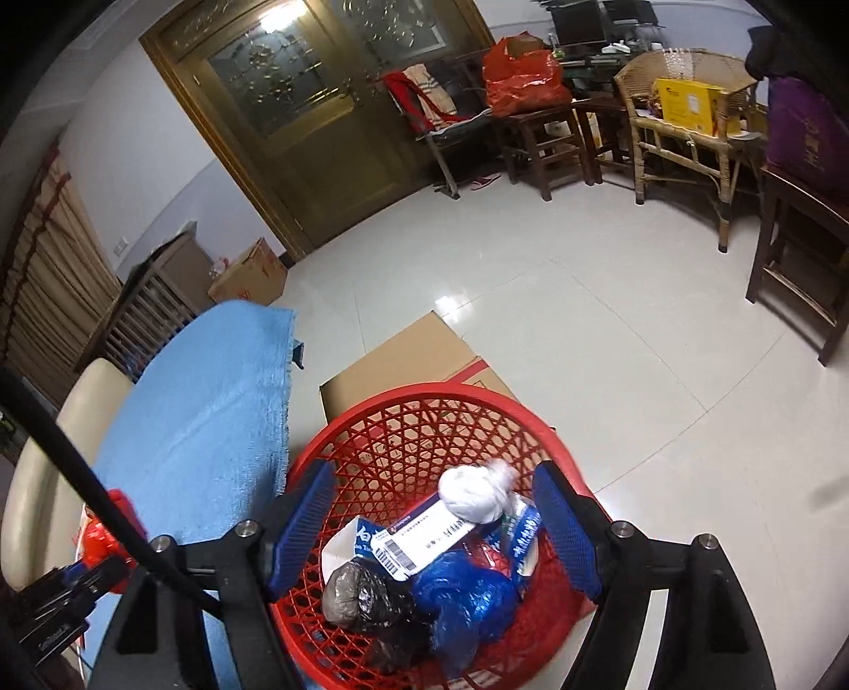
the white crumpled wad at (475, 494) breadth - 5.8 cm
